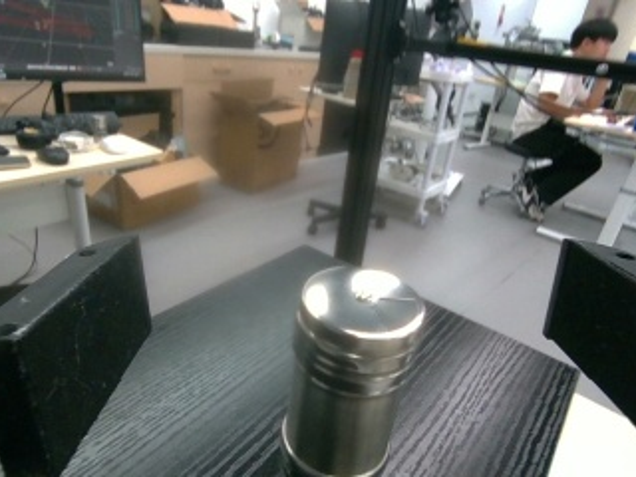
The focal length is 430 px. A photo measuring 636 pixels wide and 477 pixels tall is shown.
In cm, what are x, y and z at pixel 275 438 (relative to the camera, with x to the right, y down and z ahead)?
(-1.8, 8.4, 17.9)

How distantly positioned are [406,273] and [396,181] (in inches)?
31.87

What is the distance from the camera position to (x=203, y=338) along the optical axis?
0.228 metres

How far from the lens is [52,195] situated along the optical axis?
58.95 inches

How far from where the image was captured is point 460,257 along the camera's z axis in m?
2.314

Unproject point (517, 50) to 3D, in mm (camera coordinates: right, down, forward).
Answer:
(468, -441, 1023)

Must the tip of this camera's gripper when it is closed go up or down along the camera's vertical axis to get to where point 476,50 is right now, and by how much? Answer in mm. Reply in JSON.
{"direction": "up", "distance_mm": 475}

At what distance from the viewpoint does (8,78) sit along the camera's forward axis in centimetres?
125.1

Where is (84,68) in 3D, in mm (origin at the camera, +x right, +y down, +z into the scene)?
(-754, -549, 1353)

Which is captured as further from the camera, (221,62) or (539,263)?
(221,62)

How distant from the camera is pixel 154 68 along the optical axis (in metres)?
2.291

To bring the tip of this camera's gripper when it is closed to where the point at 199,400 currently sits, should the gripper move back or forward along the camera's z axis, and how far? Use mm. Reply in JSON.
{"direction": "forward", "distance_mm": 77}

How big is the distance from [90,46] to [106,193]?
0.888m

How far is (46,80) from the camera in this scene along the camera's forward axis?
51.54 inches

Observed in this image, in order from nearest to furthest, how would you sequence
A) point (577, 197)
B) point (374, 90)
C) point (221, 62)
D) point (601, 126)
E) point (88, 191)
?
point (374, 90), point (88, 191), point (601, 126), point (221, 62), point (577, 197)

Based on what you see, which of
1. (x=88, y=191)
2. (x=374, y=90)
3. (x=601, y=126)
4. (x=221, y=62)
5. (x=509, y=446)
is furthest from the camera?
(x=221, y=62)

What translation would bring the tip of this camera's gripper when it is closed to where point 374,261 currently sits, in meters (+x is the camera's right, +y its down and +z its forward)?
(0.275, 0.108, 2.057)

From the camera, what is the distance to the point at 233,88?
269.4 cm

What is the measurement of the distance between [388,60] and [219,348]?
1207 millimetres

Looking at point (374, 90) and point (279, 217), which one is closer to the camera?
point (374, 90)

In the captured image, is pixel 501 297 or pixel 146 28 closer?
pixel 501 297

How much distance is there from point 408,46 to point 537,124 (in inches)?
76.92

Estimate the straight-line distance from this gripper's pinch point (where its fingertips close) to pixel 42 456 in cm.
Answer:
7.4

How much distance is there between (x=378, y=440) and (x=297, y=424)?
0.027 metres

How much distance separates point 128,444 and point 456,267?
2192 millimetres

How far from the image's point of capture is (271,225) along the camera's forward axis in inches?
93.37

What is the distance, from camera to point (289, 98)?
2992mm
